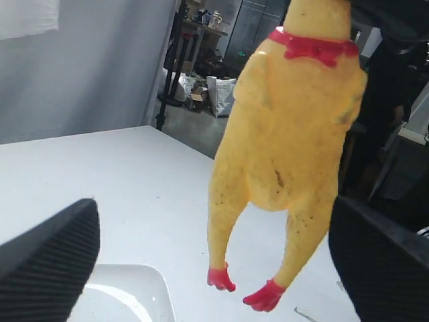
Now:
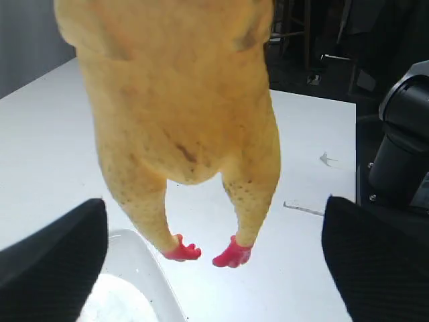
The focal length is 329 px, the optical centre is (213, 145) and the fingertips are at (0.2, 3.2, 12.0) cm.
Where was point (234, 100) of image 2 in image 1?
[322, 154]
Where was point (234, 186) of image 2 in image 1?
[298, 218]
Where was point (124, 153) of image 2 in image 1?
[237, 166]
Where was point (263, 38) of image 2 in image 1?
[350, 124]
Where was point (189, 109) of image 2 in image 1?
[293, 150]
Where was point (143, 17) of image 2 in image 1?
[291, 89]
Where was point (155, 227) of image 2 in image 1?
[223, 236]
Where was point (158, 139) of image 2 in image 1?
[265, 162]
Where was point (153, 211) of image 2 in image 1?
[230, 221]
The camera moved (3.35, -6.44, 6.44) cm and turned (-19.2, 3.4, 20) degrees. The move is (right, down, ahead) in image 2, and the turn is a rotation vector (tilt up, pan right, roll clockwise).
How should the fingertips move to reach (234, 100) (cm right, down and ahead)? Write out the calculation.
Same point in image 1: (322, 154)
Lens distortion: small
Without the rotation = (322, 154) rotated by (19.2, -3.4, -20) degrees = (284, 6)
Disparity in y = 6 - 100 = -94 px
Pixels from centre = 6 - 145 = -139 px
Depth = (focal length * move down - pixels from centre * move ahead) / disparity = (329 * (-6.44) - (-139) * 6.44) / (-94) = (-2118.76 - (-895.16)) / (-94) = -1223.6 / (-94) = 13.0 cm
Right of the camera = (x - centre x) * depth / focal length = (234 - 213) * 13.0 / 329 = 0.8 cm
Down from the camera = (y - centre y) * depth / focal length = (100 - 145) * 13.0 / 329 = -1.8 cm
From the fingertips = (right, down, depth) - fingertips = (0.8, -1.8, 13.0) - (0.2, 3.2, 12.0) = (0.6, -5.0, 1.0) cm
Between the fingers? no
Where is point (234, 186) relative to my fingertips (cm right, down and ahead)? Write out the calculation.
Same point in image 1: (298, 218)
Lens distortion: small
Without the rotation = (298, 218) rotated by (19.2, -3.4, -20) degrees = (278, 79)
Disparity in y = 79 - 186 = -107 px
Pixels from centre = 79 - 145 = -66 px
Depth = (focal length * move down - pixels from centre * move ahead) / disparity = (329 * (-6.44) - (-66) * 6.44) / (-107) = (-2118.76 - (-425.04)) / (-107) = -1693.72 / (-107) = 15.8 cm
Right of the camera = (x - centre x) * depth / focal length = (234 - 213) * 15.8 / 329 = 1.0 cm
Down from the camera = (y - centre y) * depth / focal length = (186 - 145) * 15.8 / 329 = 2.0 cm
From the fingertips = (right, down, depth) - fingertips = (1.0, 2.0, 15.8) - (0.2, 3.2, 12.0) = (0.8, -1.2, 3.8) cm
Between the fingers? no
